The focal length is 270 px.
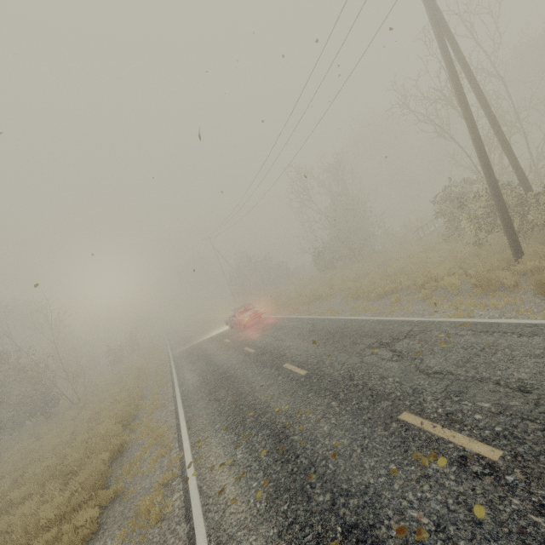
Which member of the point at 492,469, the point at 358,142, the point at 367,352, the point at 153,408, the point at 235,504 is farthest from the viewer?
the point at 358,142

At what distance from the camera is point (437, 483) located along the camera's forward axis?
11.0ft

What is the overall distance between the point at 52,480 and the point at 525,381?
13.5 meters

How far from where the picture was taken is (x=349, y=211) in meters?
26.4

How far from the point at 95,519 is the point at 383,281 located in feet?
42.8

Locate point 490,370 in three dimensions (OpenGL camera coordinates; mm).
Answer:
(3811, -1716, -4754)

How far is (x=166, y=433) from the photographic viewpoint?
8977mm

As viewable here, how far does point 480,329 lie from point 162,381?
1627cm

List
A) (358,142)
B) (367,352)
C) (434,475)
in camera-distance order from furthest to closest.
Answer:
(358,142) > (367,352) > (434,475)

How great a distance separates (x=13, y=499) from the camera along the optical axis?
28.9 ft

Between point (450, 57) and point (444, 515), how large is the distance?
12.5 metres

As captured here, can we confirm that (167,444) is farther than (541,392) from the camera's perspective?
Yes

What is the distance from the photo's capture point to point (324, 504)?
3.79 meters

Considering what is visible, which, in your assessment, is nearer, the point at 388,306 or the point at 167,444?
the point at 167,444

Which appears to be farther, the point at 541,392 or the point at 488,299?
the point at 488,299

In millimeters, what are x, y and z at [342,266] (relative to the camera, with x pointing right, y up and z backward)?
(6816, 620, -26438)

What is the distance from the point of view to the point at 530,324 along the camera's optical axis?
18.4ft

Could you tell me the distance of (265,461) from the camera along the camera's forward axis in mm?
5211

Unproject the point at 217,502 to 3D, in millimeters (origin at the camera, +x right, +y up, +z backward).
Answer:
(-972, -4078, -4824)

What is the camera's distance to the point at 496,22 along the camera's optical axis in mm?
14602

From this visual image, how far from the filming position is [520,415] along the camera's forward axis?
3.71 metres

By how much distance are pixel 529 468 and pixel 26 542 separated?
32.7ft

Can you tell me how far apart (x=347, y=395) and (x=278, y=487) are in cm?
229
